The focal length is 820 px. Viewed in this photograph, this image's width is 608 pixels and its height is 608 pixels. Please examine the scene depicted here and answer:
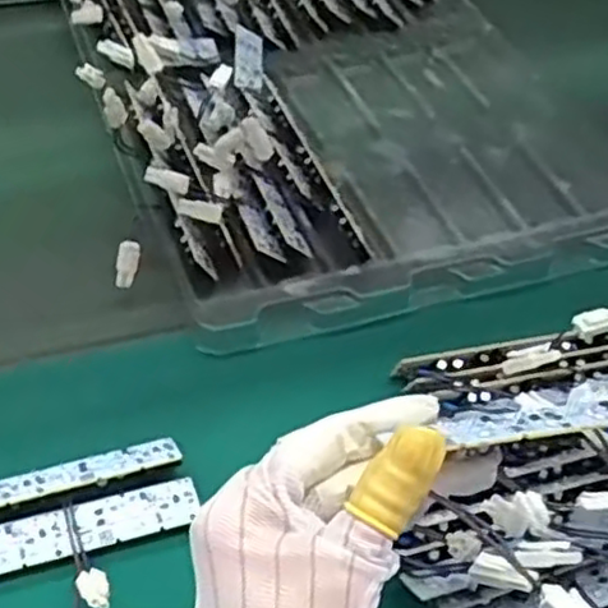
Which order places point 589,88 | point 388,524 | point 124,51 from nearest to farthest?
point 388,524 < point 124,51 < point 589,88

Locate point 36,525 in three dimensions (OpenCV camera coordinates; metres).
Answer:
(-0.126, 0.104, 0.373)

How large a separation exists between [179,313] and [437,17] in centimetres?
39.0

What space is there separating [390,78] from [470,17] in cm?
9.8

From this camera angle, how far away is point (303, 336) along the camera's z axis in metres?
0.47

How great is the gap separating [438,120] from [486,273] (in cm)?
16.4

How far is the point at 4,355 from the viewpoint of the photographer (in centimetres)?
45.9

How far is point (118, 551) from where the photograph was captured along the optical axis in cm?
37.1

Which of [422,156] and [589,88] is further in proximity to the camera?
[589,88]

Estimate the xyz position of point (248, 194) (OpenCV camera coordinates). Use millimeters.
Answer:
(-36, -70, 534)

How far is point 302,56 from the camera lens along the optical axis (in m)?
0.67

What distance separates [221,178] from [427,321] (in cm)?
15.6

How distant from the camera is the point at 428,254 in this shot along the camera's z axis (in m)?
0.51

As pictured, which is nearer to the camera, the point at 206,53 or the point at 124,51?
the point at 124,51

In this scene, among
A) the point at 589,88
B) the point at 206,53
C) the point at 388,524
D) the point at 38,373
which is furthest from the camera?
the point at 589,88

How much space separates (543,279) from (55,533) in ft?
1.07

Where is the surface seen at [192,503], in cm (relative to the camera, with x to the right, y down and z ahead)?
(-5.4, 9.7, 39.1)

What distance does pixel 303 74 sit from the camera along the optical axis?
666 millimetres

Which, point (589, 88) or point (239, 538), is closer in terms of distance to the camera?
point (239, 538)

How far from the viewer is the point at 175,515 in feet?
1.27

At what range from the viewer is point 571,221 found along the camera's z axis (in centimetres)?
53.6

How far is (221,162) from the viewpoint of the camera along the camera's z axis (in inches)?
20.64

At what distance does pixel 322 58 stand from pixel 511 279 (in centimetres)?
26.6
